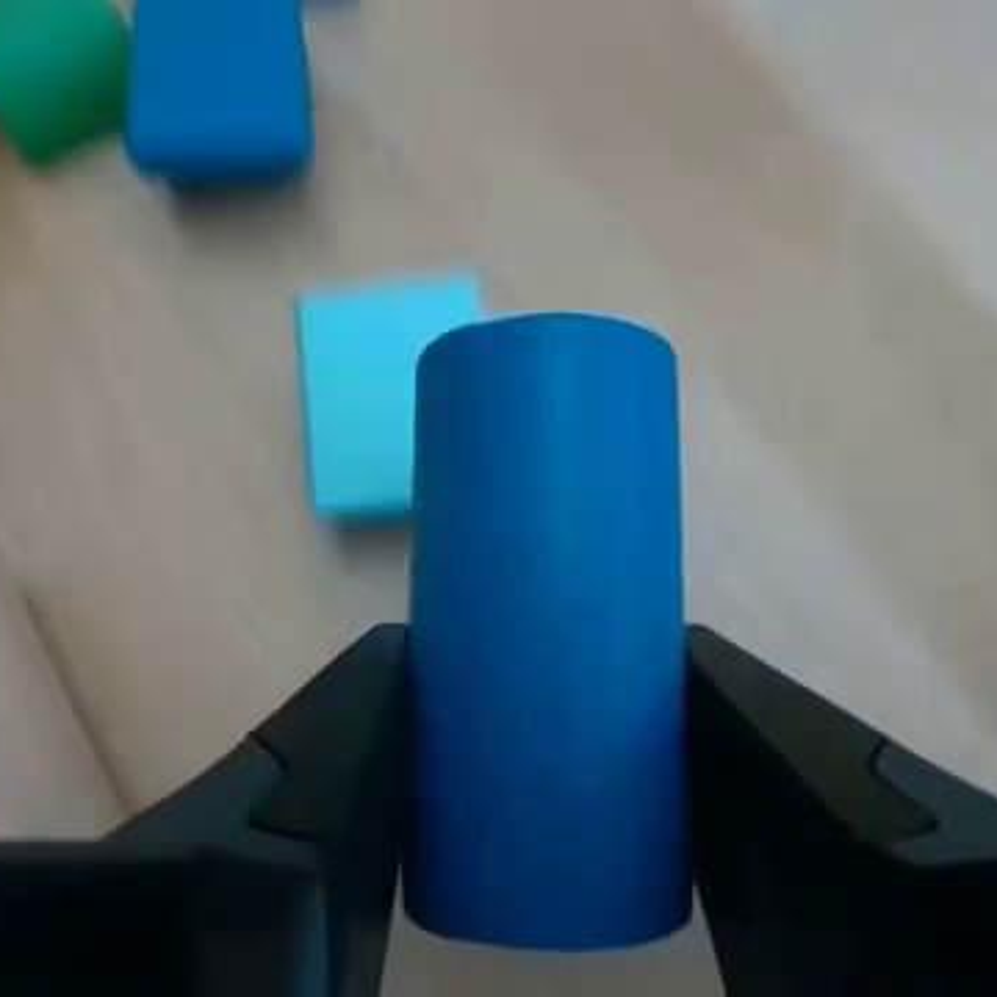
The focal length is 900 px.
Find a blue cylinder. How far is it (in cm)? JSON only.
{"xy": [549, 798], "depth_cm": 8.3}
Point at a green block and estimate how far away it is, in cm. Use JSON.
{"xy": [40, 51], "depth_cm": 16.2}
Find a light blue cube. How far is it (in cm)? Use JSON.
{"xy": [372, 322], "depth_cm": 14.2}
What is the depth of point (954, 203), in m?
0.164
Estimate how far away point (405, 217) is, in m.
0.169
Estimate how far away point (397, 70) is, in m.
0.180
